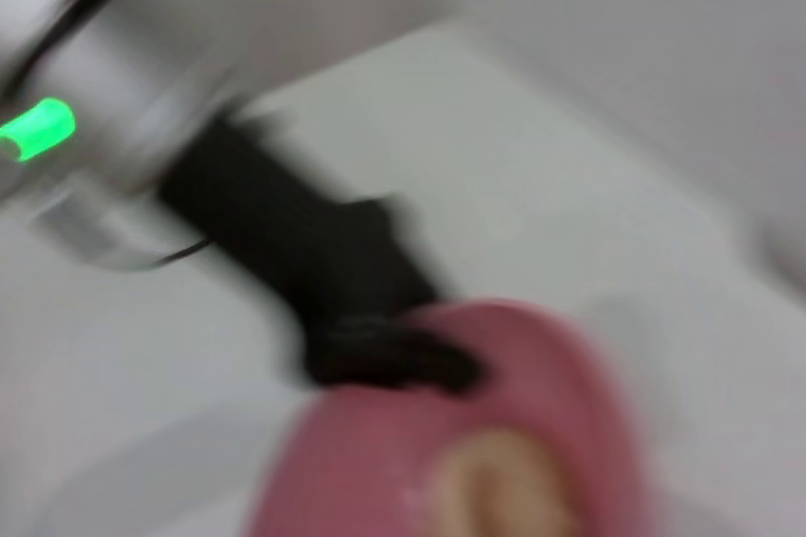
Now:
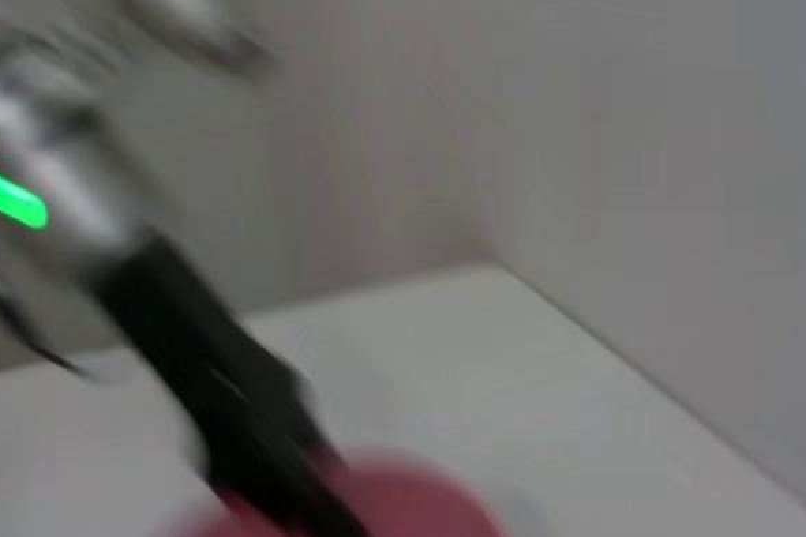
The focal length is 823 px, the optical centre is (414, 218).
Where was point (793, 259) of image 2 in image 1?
[678, 16]
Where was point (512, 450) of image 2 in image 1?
[451, 234]
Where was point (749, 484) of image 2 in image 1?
[663, 223]
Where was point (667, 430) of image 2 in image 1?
[589, 187]
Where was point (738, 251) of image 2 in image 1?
[630, 14]
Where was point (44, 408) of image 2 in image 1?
[15, 275]
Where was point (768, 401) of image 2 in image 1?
[672, 148]
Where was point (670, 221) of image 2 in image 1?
out of view
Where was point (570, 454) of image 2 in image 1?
[504, 227]
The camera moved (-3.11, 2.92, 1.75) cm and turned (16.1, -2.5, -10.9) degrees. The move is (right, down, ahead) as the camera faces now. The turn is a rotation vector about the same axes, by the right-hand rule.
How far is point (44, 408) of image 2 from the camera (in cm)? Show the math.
In image 1: (15, 275)
Lens distortion: small
With the camera's turn undone = (15, 275) rotated by (-16.1, 2.5, 10.9) degrees = (15, 435)
Shift in x = 15 - 44 = -29 px
Pixels from centre = 15 - 414 = -399 px
Depth = (focal length * move right - pixels from centre * move ahead) / shift = (823 * (-3.11) - (-399) * 1.75) / (-29) = (-2559.53 - (-698.25)) / (-29) = -1861.28 / (-29) = 64.2 cm
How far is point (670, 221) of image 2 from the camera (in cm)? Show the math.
In image 1: out of view, so can't triangulate
Depth by eye ≈ 54.7 cm
